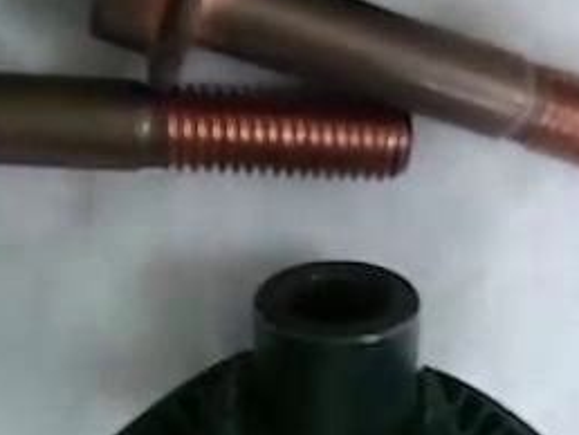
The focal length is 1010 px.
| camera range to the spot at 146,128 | 105 mm |
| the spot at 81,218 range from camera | 115 mm |
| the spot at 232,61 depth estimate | 113 mm |
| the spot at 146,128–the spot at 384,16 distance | 27 mm |
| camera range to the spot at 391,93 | 107 mm |
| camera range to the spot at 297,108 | 109 mm |
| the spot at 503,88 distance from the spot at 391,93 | 12 mm |
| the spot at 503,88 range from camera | 108 mm |
